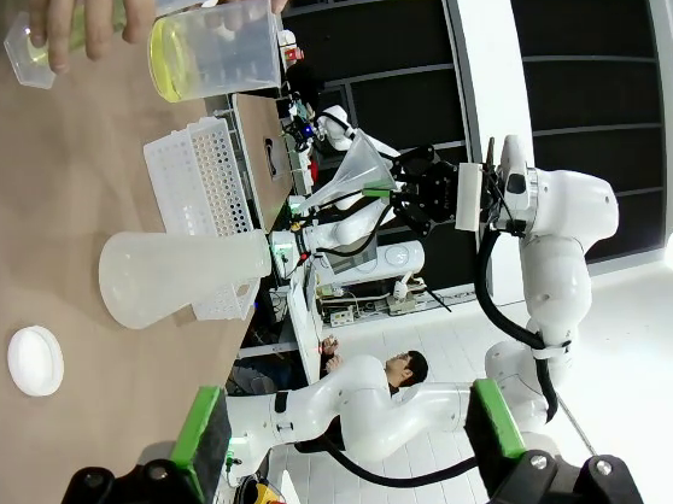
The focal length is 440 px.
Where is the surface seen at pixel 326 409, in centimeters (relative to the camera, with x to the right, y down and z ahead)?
(-2.2, 32.0, 84.9)

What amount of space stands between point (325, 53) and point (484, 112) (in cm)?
171.9

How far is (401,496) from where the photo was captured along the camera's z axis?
2.704 meters

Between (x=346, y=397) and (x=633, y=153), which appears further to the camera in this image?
(x=633, y=153)

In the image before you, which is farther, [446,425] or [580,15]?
[580,15]

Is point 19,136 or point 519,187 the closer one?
point 19,136

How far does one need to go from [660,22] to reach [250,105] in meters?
5.244

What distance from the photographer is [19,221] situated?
0.926 feet

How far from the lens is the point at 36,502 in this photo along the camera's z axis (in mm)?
221

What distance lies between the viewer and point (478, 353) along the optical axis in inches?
159.19

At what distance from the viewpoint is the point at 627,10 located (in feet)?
12.501

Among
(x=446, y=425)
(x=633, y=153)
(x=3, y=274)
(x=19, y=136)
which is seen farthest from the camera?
(x=633, y=153)

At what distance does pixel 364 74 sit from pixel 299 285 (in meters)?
2.924

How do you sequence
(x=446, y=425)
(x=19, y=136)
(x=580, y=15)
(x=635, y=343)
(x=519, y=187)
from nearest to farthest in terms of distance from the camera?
(x=19, y=136) → (x=519, y=187) → (x=446, y=425) → (x=635, y=343) → (x=580, y=15)

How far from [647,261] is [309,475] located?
5075 mm

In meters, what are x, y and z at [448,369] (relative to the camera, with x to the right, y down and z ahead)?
(1.055, 1.109, 3.933)

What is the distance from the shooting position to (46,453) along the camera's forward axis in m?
0.252

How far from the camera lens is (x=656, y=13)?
375.6cm

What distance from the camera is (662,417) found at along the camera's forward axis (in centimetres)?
263.9

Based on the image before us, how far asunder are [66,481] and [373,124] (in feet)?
14.840

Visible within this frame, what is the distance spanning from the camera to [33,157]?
30.6 cm

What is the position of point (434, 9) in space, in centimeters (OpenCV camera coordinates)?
(98.4, -249.8, 391.4)

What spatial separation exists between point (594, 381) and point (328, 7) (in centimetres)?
435.8
